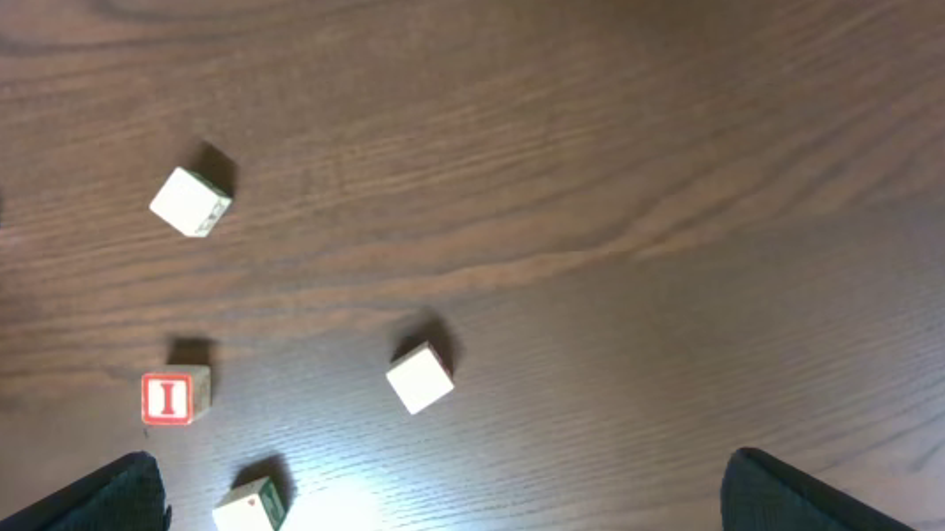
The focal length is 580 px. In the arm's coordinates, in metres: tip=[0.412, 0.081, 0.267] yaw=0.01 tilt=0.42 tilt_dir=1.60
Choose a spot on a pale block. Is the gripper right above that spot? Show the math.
Pale block: at (416, 376)
Where the gripper would land: (439, 335)
Offset right in the picture: about -0.013 m
Offset up in the picture: about -0.022 m
Picture right, in the arm's axes = (cos(yaw), sin(yaw)) = (cos(0.01), sin(0.01)) = (1.000, 0.010)
Picture up, in the arm's axes = (-sin(yaw), cos(yaw)) = (-0.010, 1.000)
Move = offset right * picture right + offset up * picture up = -0.013 * (1.000, 0.010) + (-0.022) * (-0.010, 1.000) = (-0.013, -0.022) m
Goal = tip + move = (0.412, 0.081) + (-0.013, -0.022) = (0.399, 0.059) m
Distance to move = sqrt((-0.013)^2 + (-0.022)^2) = 0.026 m
Lined up (within 0.02 m)? 0.026 >= 0.02, so no
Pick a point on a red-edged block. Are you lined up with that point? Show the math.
Red-edged block: at (177, 386)
Where the gripper would land: (439, 335)
Offset right in the picture: about -0.156 m
Offset up in the picture: about -0.028 m
Picture right, in the arm's axes = (cos(yaw), sin(yaw)) = (cos(0.01), sin(0.01)) = (1.000, 0.010)
Picture up, in the arm's axes = (-sin(yaw), cos(yaw)) = (-0.010, 1.000)
Move = offset right * picture right + offset up * picture up = -0.156 * (1.000, 0.010) + (-0.028) * (-0.010, 1.000) = (-0.156, -0.030) m
Goal = tip + move = (0.412, 0.081) + (-0.156, -0.030) = (0.256, 0.051) m
Distance to move = sqrt((-0.156)^2 + (-0.030)^2) = 0.159 m
Lined up (within 0.02 m)? 0.159 >= 0.02, so no
